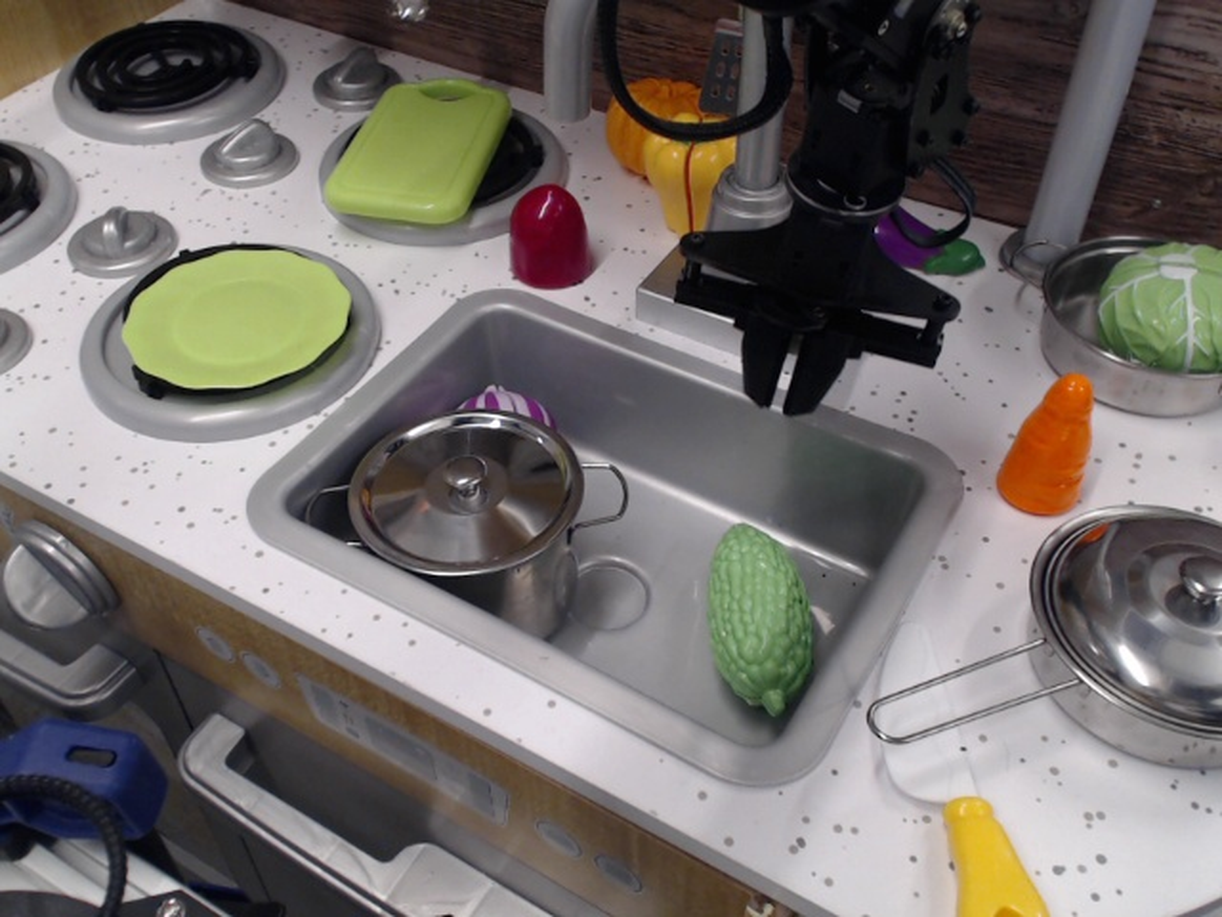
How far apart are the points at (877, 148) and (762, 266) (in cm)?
7.3
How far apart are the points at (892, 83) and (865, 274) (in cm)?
8.0
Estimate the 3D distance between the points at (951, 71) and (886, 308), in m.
0.095
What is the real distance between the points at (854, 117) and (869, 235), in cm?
4.7
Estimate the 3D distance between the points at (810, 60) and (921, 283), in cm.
10.0
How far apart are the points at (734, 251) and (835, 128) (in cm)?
7.0
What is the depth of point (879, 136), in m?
0.359
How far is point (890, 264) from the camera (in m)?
0.430
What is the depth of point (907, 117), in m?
0.362
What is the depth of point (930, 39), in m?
0.327
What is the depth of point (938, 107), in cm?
36.0
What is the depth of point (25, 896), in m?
0.264
